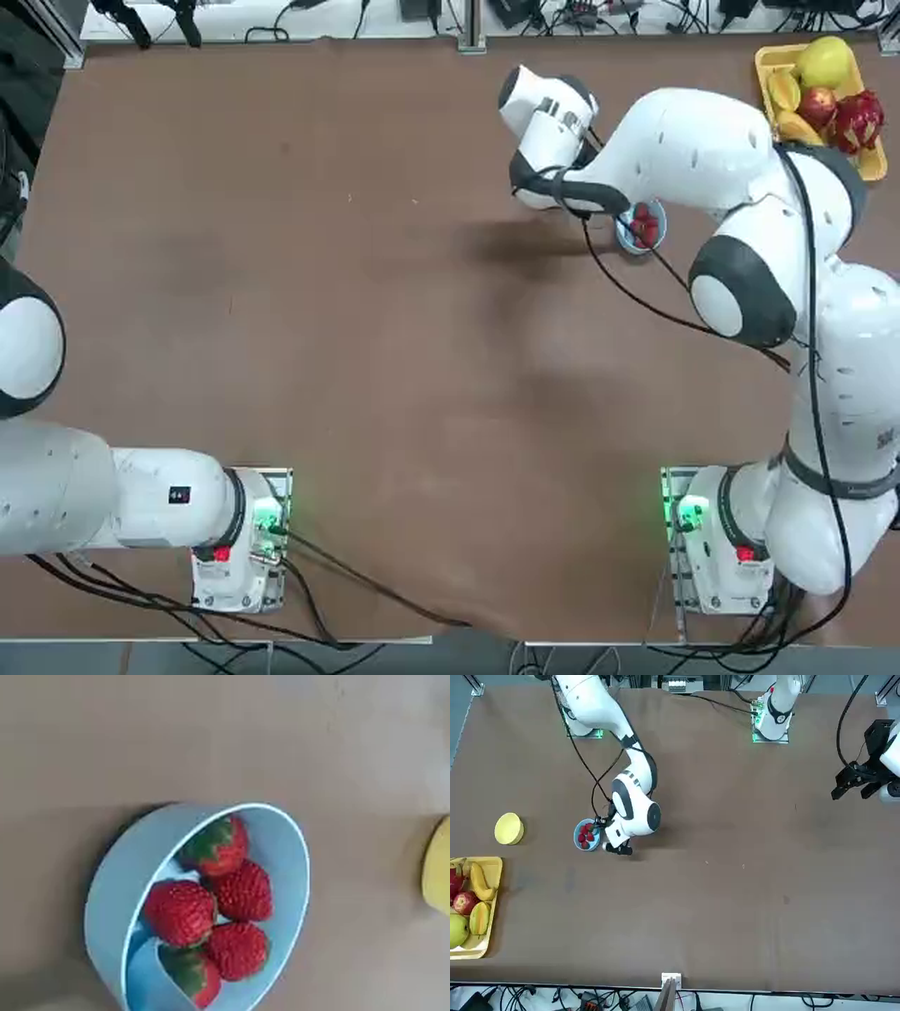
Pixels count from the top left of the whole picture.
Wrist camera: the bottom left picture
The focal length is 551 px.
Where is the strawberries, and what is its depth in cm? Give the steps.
Pixel: (181, 914)
Edge pixels: (180, 881), (180, 947)
Apparent size = 947 - 881 = 66 px
Actual size ≈ 3.0 cm
Distance = focal length * actual size / apparent size = 551 * 3.0 / 66 = 25.0 cm
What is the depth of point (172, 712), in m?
0.249
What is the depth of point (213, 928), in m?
0.274
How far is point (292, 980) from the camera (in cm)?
40.9
